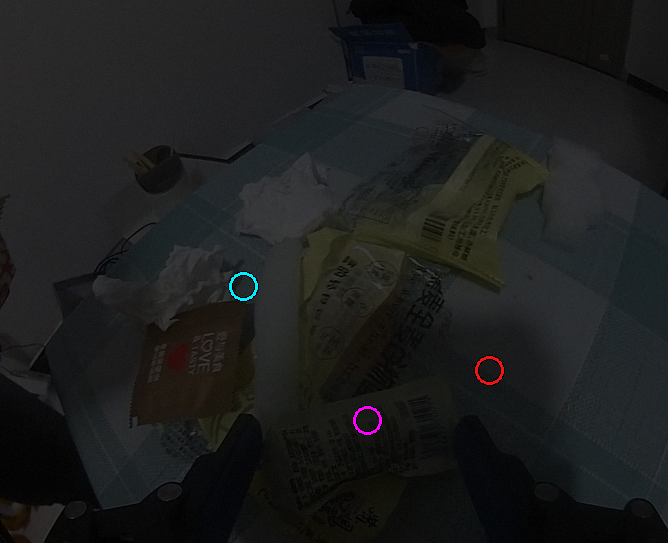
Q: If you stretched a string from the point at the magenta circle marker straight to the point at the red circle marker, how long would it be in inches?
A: 2.3
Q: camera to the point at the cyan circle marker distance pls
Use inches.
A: 7.3
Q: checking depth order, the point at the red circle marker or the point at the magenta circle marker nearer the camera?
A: point at the magenta circle marker
